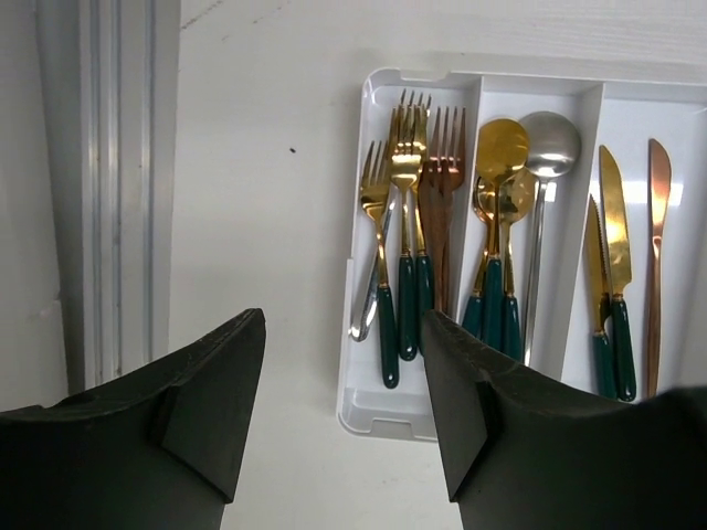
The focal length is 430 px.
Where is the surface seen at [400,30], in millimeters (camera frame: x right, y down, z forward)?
(33, -181, 322)

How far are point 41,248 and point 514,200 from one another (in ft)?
1.389

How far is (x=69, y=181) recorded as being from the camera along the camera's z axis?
1.319ft

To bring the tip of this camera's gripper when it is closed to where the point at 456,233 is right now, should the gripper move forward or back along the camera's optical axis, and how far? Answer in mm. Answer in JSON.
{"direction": "forward", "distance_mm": 178}

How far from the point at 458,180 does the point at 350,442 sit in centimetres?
23.4

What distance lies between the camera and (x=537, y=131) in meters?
0.311

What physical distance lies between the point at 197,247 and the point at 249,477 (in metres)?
0.208

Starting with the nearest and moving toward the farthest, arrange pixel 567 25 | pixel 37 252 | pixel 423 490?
pixel 567 25, pixel 423 490, pixel 37 252

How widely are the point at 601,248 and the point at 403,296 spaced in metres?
0.154

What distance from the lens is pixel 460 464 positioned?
9.5 cm

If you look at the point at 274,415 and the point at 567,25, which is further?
the point at 274,415

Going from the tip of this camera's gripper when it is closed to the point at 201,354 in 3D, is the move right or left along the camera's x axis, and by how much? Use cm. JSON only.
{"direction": "left", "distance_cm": 3.0}

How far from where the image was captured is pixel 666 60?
12.18 inches

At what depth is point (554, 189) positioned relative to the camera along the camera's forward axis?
322mm

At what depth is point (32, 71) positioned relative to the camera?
0.379 m

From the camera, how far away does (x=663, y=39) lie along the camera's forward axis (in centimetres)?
30.8

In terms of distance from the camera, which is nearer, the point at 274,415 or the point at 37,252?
the point at 274,415

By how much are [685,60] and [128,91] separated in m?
0.430

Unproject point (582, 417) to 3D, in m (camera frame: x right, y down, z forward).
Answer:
(0.023, 0.015, 0.043)

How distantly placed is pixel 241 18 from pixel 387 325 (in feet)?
0.861

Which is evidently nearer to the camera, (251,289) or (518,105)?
(518,105)

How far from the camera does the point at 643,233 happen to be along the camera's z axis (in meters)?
0.323

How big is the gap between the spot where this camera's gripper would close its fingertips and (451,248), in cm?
20.1

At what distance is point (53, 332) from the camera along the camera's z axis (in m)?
0.423

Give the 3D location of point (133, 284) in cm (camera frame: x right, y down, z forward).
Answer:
(-19.8, 1.2, 38.0)

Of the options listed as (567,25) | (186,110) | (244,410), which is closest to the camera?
(244,410)

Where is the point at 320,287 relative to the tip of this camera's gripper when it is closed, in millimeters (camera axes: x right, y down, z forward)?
(-23, -3, 204)
